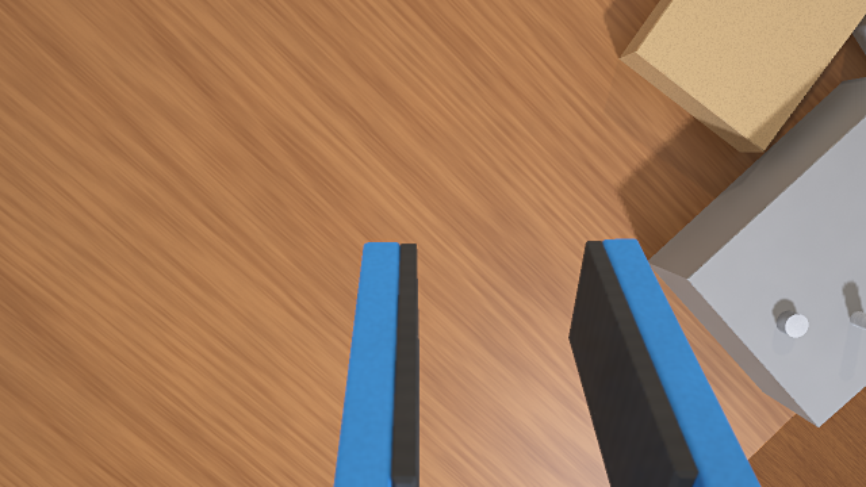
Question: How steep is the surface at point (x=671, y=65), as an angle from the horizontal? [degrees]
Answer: 0 degrees

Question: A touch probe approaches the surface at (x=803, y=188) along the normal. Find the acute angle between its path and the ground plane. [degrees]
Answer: 90 degrees

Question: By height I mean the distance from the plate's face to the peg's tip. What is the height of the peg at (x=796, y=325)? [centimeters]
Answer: 0.8 centimeters

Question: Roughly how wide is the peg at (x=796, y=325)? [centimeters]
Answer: 1.4 centimeters

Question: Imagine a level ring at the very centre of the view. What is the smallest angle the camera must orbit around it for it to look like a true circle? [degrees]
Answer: 9 degrees

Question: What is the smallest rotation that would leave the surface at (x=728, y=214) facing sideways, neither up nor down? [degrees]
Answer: 0 degrees

